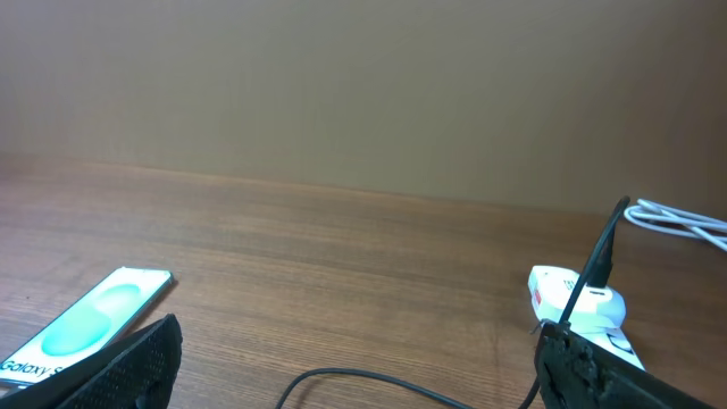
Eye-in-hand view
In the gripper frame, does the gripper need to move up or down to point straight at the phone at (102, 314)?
Move the gripper down.
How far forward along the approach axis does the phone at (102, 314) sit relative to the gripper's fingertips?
About 19.5 cm, forward only.
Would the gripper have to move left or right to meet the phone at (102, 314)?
I'd say left.
